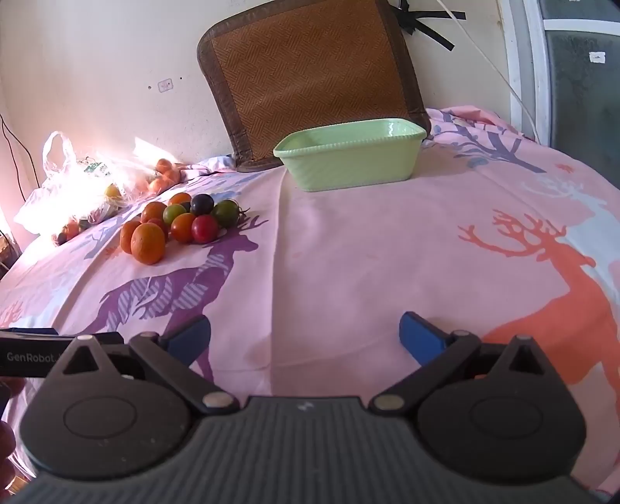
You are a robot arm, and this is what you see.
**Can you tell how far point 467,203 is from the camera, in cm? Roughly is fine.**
About 24 cm.

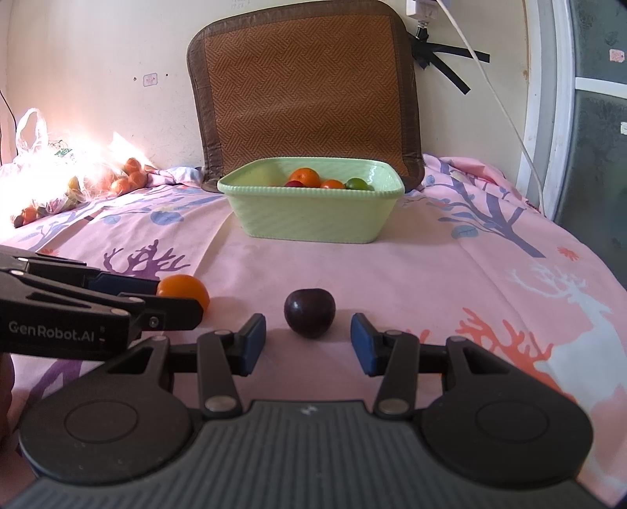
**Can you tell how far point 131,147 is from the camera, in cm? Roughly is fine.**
About 51 cm.

